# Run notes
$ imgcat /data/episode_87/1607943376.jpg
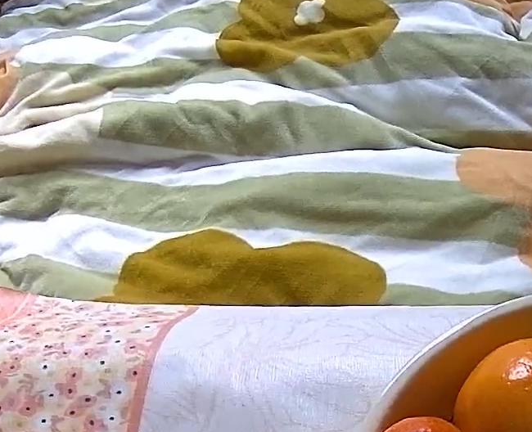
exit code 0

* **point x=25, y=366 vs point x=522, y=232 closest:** point x=25, y=366
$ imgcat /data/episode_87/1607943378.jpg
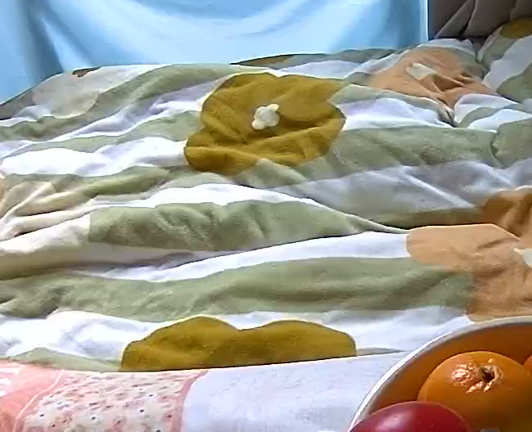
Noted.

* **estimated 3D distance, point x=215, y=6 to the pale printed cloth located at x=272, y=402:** 49.5 in
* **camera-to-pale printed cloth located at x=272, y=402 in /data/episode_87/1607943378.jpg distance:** 13.3 in
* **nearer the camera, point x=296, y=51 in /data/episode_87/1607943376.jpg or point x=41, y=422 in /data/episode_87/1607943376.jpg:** point x=41, y=422 in /data/episode_87/1607943376.jpg
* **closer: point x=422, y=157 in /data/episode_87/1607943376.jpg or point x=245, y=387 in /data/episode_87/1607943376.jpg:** point x=245, y=387 in /data/episode_87/1607943376.jpg
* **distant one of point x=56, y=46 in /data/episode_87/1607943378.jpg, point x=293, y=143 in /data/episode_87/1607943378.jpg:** point x=56, y=46 in /data/episode_87/1607943378.jpg
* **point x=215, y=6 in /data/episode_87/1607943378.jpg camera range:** 56.1 in
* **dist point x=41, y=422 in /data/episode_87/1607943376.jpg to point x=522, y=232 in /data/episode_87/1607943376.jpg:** 17.0 in
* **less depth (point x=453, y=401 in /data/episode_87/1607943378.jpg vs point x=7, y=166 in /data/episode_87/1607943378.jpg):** point x=453, y=401 in /data/episode_87/1607943378.jpg
